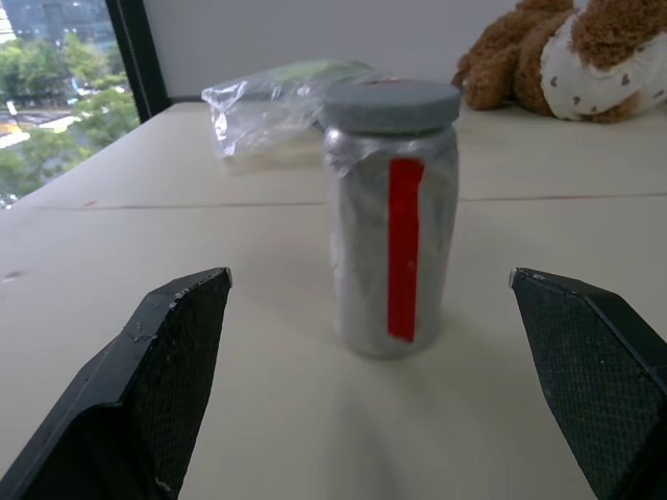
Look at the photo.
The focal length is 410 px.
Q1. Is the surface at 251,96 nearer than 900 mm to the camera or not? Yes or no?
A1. yes

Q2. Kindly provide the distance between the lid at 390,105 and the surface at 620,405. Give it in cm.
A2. I get 9.3 cm.

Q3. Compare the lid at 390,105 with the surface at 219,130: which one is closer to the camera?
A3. The lid at 390,105 is closer to the camera.

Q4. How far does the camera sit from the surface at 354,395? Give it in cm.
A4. It's roughly 15.2 cm from the lens.

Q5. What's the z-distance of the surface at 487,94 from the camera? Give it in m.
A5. About 0.443 m.

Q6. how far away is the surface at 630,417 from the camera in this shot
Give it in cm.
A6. 6.1 cm or so.

